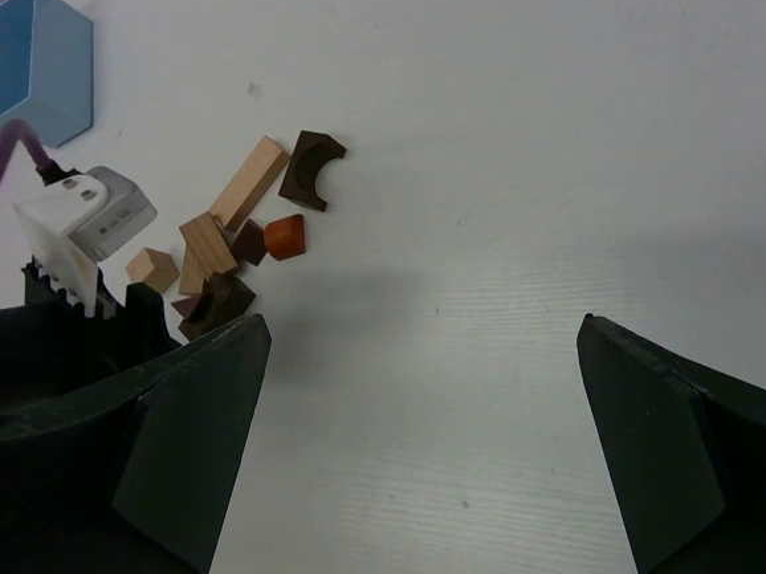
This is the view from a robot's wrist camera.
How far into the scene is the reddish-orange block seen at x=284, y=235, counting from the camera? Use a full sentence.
Measured from the camera, the reddish-orange block seen at x=284, y=235 is 43.6 centimetres away.

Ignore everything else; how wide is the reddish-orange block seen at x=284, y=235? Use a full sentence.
For the reddish-orange block seen at x=284, y=235, the width is 3.4 centimetres.

